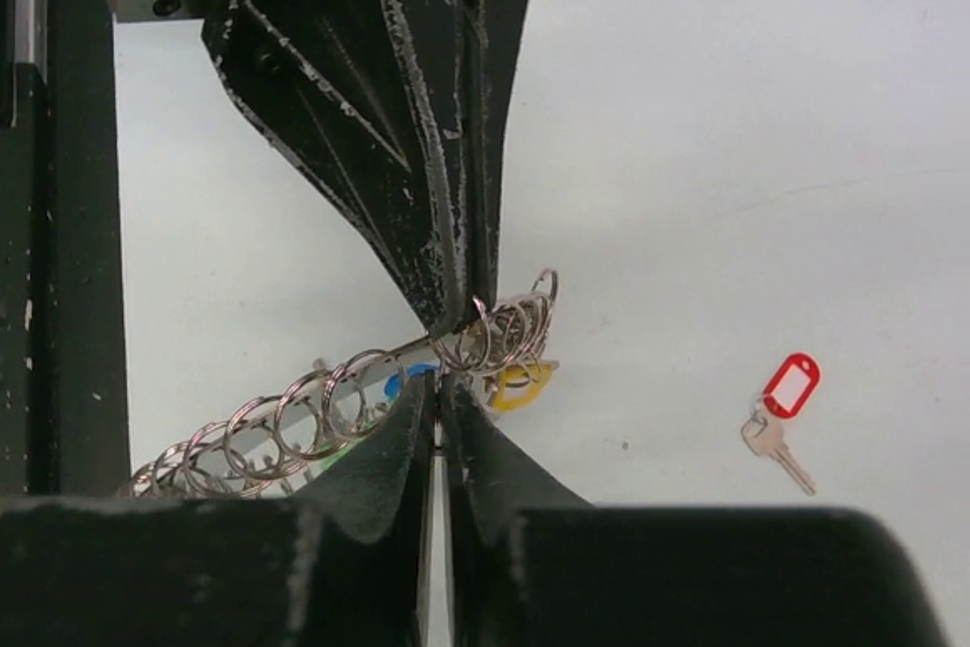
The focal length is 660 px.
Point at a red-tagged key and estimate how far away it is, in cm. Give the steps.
Pixel: (781, 398)
Edge pixels: (775, 373), (809, 397)
Apparent size = sqrt((809 - 775)^2 + (397 - 373)^2) = 42 px
Actual size ≈ 2.4 cm
Distance from the camera = focal length * actual size / apparent size = 660 * 2.4 / 42 = 37.7 cm
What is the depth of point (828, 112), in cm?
47.4
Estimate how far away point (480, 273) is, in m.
0.143
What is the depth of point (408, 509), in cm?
7.6
